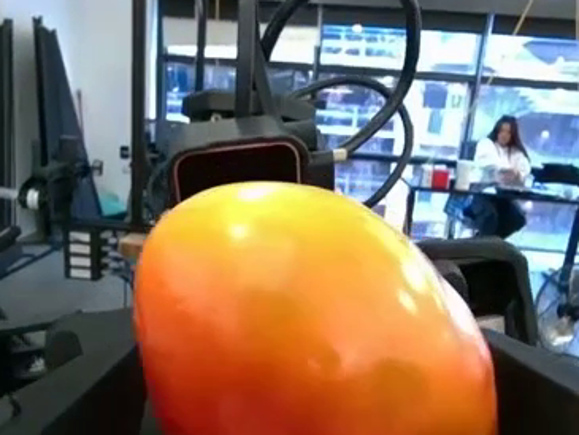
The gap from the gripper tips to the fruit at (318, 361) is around 4.0 cm.
